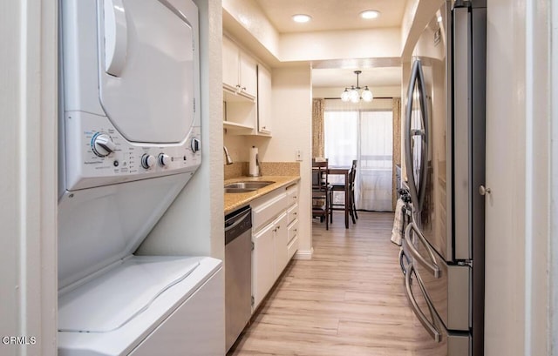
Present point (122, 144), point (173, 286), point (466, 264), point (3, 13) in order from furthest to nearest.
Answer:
point (466, 264), point (173, 286), point (122, 144), point (3, 13)

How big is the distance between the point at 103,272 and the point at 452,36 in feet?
5.02

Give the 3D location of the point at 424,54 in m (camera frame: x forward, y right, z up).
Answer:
(1.85, 0.69, 0.58)

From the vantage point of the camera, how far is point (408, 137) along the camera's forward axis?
201 cm

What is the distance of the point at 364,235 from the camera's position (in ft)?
17.6

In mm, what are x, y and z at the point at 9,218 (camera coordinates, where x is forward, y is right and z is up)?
(610, -420, -62)

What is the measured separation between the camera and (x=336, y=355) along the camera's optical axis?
7.29ft

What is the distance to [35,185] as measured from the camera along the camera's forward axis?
2.18 feet

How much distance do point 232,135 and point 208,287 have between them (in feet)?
8.92

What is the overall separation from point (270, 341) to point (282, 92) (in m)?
2.66

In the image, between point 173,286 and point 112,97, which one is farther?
point 173,286

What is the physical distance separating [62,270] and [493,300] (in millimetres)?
1346

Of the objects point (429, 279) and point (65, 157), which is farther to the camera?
point (429, 279)

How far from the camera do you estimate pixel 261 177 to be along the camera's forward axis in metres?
4.16

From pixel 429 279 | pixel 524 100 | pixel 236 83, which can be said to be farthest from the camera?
pixel 236 83

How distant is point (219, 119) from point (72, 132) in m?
0.88

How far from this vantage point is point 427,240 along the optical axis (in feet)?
6.04

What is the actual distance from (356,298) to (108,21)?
2730 millimetres

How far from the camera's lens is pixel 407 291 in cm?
213

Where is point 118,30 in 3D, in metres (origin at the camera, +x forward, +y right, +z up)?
(0.95, -0.39, 0.36)

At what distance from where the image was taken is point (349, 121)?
7.39 m

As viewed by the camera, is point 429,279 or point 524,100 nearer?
point 524,100

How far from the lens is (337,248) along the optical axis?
15.3ft
